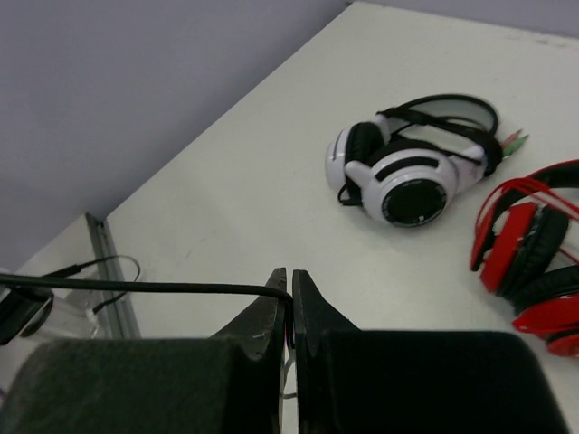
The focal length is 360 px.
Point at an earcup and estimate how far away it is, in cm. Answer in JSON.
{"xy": [547, 231], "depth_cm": 26.0}
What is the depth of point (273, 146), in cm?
59.9
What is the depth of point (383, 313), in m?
0.365
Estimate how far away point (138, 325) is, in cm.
51.2
